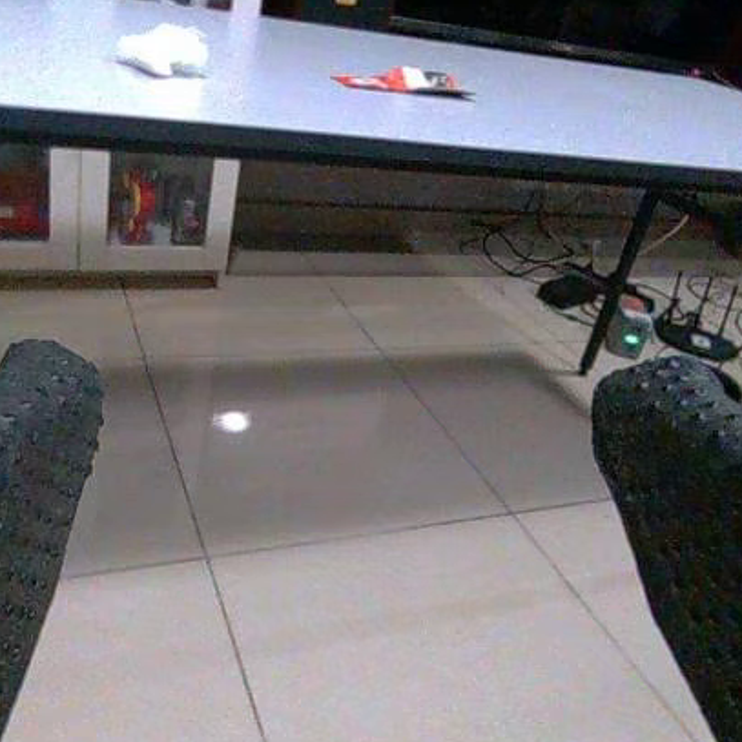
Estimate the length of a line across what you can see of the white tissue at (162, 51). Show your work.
True span ≈ 7.6 cm
Edges: (117, 51), (206, 51)
Apparent span = 206 − 117 = 89 px
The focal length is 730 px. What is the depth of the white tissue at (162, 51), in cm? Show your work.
Depth = focal length × true span ÷ apparent span = 730 × 7.6 ÷ 89 = 62.3 cm
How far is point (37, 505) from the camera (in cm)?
8.2
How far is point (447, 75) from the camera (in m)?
0.81
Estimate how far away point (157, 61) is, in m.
0.61
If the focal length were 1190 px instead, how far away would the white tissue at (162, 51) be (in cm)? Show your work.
Depth = focal length × true span ÷ apparent span = 1190 × 7.6 ÷ 89 = 101.6 cm
